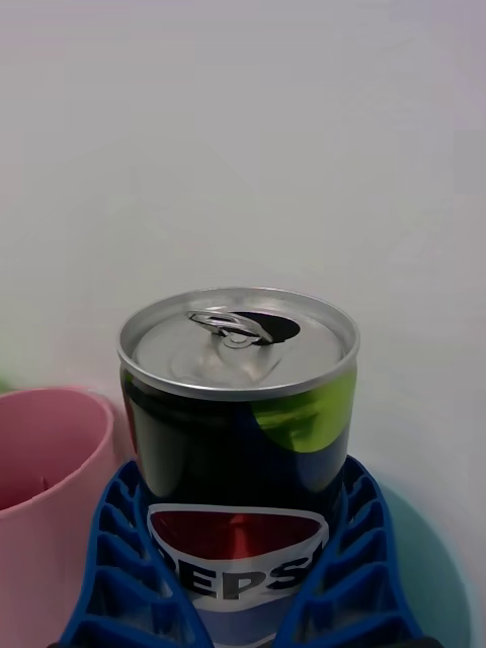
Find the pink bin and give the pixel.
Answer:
(46,486)

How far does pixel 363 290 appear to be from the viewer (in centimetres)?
22.7

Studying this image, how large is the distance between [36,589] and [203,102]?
0.339 m

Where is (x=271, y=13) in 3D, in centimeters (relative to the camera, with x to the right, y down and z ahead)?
(1.7, -16.4, 20.5)

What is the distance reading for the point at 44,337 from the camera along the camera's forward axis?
1.167 ft

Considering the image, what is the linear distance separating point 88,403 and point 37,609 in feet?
0.502

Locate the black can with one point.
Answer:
(240, 435)

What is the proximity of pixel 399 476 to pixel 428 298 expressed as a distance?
0.400 ft

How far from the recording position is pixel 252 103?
219 millimetres

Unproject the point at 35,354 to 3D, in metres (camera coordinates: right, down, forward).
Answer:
(-0.190, 0.026, 0.370)

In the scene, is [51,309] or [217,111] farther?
[51,309]

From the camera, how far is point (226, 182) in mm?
239

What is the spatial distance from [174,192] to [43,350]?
207 millimetres

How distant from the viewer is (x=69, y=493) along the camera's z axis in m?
0.273

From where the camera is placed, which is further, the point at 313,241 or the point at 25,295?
the point at 25,295

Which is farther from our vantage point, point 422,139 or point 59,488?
point 59,488

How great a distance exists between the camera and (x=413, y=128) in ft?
0.630

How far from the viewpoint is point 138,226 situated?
27.4cm

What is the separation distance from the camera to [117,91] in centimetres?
24.8
